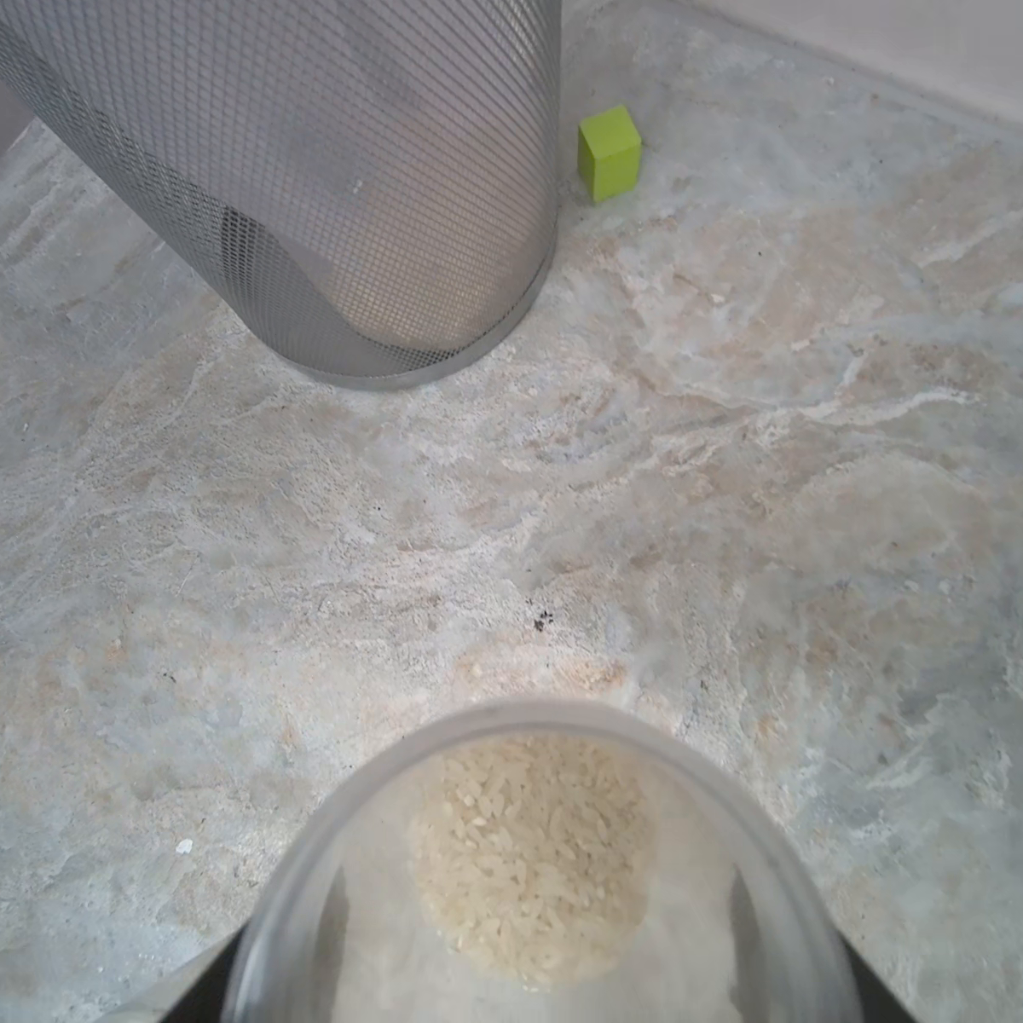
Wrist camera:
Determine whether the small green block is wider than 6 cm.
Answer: Nope
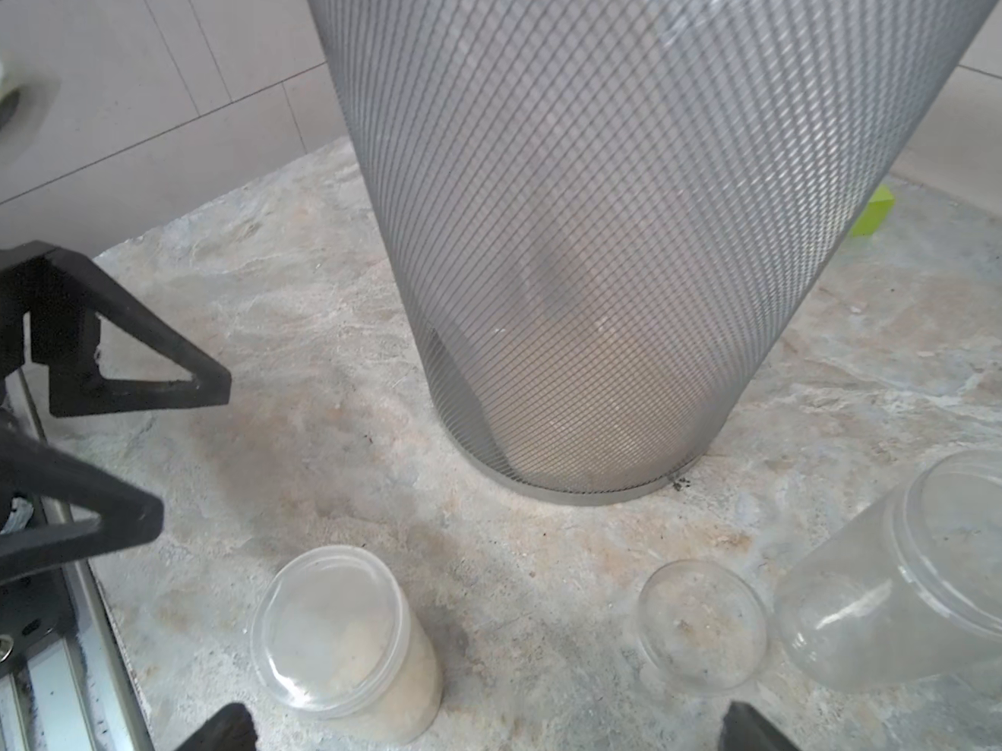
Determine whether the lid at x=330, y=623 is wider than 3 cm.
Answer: Yep
